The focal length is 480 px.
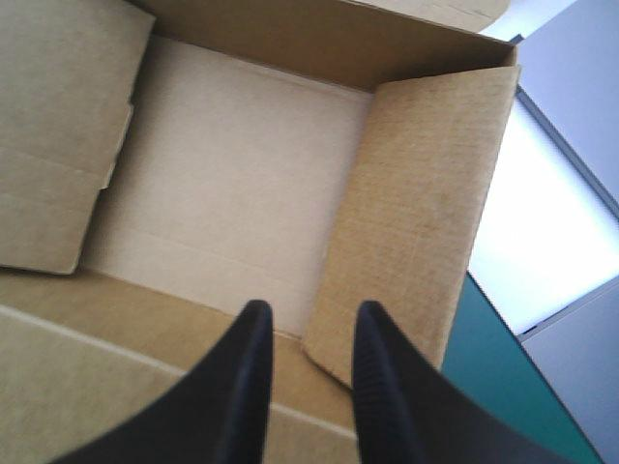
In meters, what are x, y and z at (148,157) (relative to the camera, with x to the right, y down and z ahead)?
(-0.111, -0.037, 0.334)

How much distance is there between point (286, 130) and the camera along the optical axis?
0.328 m

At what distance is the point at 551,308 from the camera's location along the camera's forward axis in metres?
0.332

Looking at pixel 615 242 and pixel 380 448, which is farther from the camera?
pixel 615 242

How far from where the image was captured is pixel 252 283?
317 millimetres

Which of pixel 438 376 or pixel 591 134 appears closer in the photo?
pixel 438 376

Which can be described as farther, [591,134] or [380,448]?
[591,134]

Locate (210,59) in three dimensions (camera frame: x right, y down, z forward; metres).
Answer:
(-0.069, -0.106, 0.339)

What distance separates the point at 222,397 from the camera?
76 mm

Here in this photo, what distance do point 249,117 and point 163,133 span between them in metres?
0.061

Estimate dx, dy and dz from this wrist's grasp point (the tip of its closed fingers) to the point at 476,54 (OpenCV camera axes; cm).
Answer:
(7.8, -10.5, 10.4)

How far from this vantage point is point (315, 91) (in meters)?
0.330

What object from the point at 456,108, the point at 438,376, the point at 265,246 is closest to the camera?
the point at 438,376

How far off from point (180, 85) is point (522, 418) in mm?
327

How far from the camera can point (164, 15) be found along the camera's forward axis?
0.299 m

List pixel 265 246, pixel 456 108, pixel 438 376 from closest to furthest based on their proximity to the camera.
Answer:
pixel 438 376, pixel 456 108, pixel 265 246

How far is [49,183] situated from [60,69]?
0.062m

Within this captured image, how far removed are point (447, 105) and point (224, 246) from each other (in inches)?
6.74

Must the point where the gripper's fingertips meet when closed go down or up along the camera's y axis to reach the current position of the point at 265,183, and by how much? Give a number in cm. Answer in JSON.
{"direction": "up", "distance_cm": 5.0}

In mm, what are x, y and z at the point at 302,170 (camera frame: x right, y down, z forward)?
(-4, -26, 324)

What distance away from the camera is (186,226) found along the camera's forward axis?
12.84 inches

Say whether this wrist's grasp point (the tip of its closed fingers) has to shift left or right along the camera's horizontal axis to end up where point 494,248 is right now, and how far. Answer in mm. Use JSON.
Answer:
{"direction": "right", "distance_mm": 131}

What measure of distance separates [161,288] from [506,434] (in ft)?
0.931

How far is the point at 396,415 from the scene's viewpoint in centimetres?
7.4

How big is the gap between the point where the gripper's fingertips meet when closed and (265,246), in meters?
0.200

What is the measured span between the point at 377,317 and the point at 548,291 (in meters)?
0.274

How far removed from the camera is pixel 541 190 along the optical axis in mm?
342
